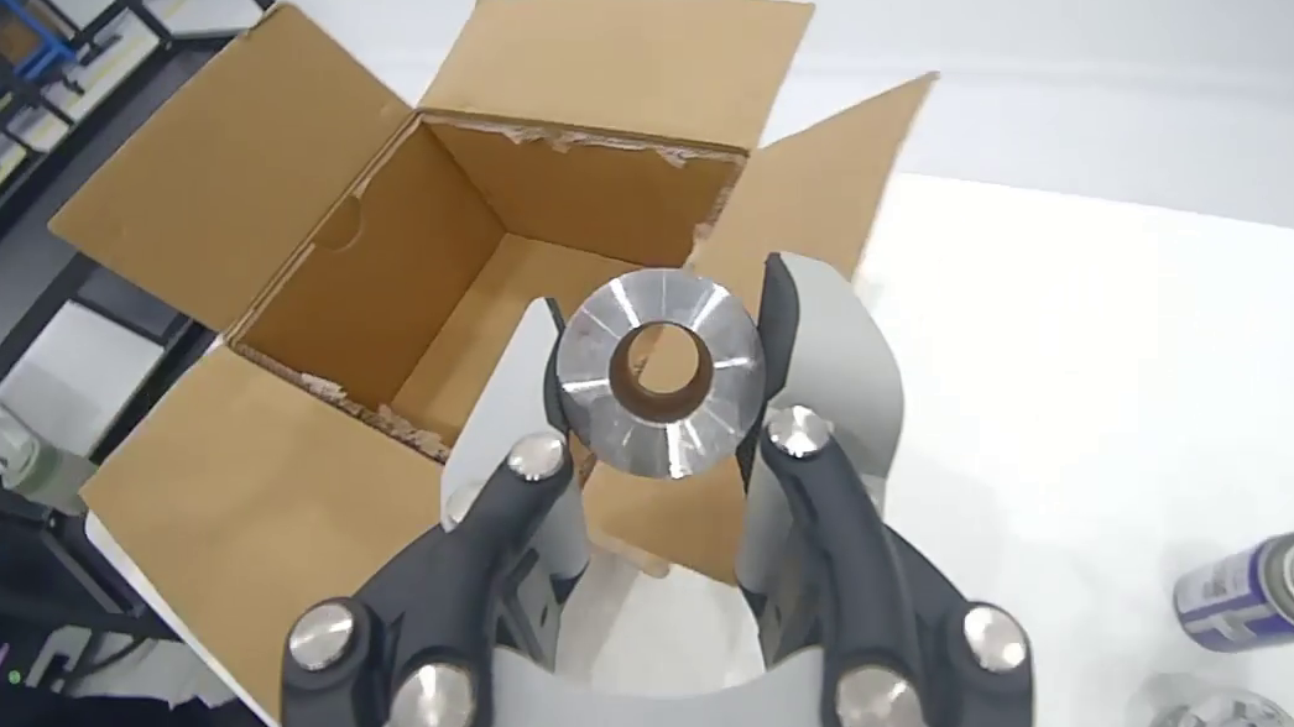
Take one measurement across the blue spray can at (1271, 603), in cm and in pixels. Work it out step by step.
Physical span ≈ 4.5 cm
Opposite edges: (1262, 542), (1278, 645)
Span in pixels = √((1278 − 1262)² + (645 − 542)²) = 104 px
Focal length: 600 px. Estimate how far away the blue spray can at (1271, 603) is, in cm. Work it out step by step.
Distance = focal length × physical span / span in pixels = 600 × 4.5 / 104 = 26.0 cm
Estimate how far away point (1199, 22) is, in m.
1.36
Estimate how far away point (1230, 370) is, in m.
0.37
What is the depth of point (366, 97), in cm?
47.5
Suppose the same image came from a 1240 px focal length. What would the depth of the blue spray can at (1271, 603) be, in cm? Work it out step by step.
Distance = focal length × physical span / span in pixels = 1240 × 4.5 / 104 = 53.7 cm
